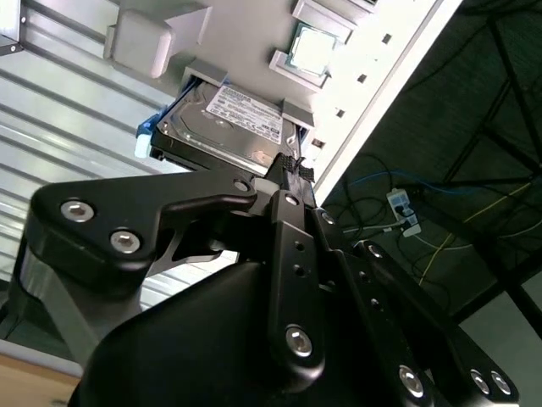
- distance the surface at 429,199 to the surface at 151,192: 136.3 centimetres
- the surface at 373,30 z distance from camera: 29.7 centimetres
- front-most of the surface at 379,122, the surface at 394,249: The surface at 379,122
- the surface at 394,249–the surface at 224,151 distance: 137.2 centimetres
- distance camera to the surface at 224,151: 21.4 centimetres
